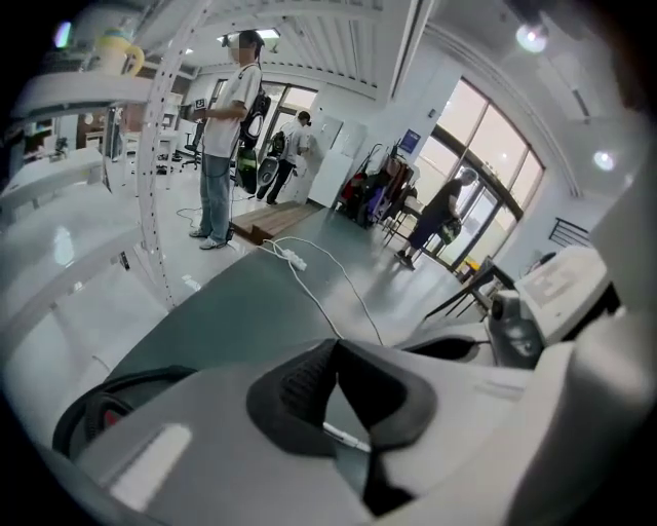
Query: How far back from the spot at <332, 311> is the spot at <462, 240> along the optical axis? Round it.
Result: 2.7 meters
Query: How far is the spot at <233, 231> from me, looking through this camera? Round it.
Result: 1.3 meters
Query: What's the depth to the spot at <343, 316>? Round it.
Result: 0.9 meters
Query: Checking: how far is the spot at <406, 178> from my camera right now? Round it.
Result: 2.7 meters
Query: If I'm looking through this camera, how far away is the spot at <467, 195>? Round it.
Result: 3.1 meters
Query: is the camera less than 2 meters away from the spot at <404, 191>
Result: no
